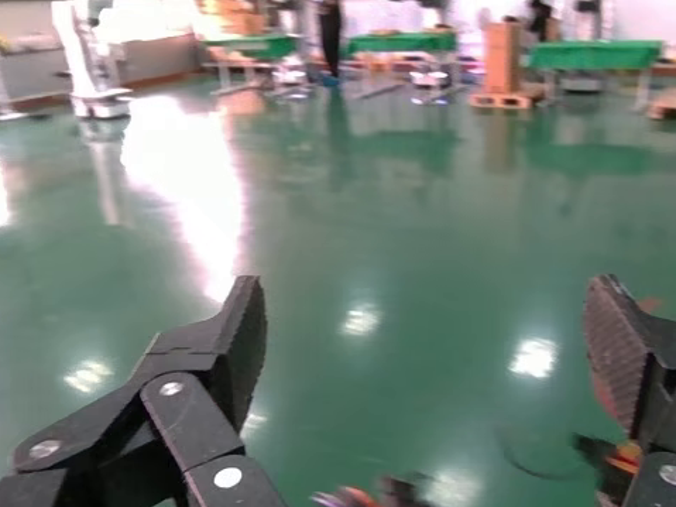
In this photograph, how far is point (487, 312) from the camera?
2.654 meters

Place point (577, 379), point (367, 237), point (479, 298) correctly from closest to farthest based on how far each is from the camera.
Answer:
point (577, 379), point (479, 298), point (367, 237)

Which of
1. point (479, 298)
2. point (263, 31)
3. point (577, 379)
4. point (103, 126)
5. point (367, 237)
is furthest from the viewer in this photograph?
point (263, 31)

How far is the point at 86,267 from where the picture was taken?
3.387 metres

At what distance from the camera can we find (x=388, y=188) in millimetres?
4433

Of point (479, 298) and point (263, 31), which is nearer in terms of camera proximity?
point (479, 298)

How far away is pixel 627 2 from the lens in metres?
8.525

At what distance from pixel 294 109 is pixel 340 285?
16.414 feet

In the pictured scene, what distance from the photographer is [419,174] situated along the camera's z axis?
471.1 centimetres

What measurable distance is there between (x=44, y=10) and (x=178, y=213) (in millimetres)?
6462

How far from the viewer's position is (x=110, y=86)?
8201mm

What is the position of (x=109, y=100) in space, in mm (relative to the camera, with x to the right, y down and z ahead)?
(-2896, -1939, 8123)

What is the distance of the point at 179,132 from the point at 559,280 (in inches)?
191.73

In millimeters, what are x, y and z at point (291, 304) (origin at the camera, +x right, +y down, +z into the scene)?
(-208, 234, 2837)

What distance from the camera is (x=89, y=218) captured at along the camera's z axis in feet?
13.660

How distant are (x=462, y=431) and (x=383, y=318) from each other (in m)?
0.807

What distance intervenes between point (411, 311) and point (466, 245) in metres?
0.840

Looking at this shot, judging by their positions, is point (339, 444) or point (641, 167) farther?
point (641, 167)

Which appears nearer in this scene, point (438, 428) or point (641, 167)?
point (438, 428)

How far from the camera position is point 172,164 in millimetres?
5398

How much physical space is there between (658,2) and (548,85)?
2432 mm

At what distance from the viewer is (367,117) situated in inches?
271.70

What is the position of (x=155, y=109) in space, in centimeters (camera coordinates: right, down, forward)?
(-228.4, -181.6, 802.0)
